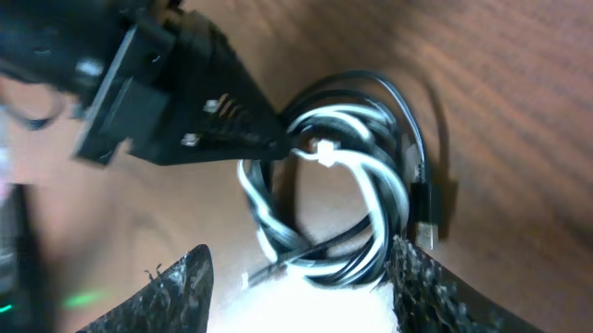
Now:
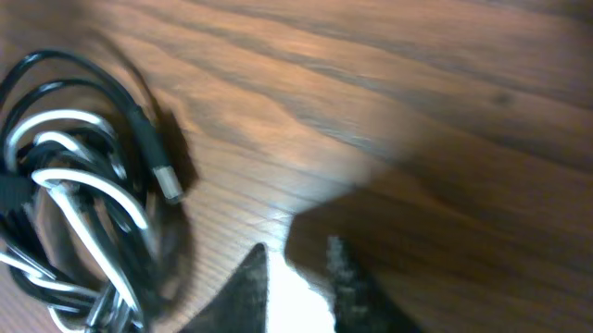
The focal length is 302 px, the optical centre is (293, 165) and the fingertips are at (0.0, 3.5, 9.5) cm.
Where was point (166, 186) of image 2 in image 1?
[427, 238]
